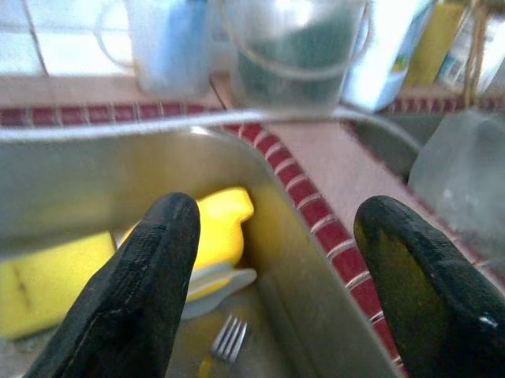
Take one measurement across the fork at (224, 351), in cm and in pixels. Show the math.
Physical span ≈ 2.2 cm
Opposite edges: (212, 344), (236, 357)
Span in pixels = √((236 - 212)² + (357 - 344)²) = 27 px
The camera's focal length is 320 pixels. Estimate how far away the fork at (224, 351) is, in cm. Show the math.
Depth = focal length × physical span / span in pixels = 320 × 2.2 / 27 = 26.1 cm
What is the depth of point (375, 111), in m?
0.32
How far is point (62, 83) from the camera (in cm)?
26.9
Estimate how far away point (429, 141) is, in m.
0.34
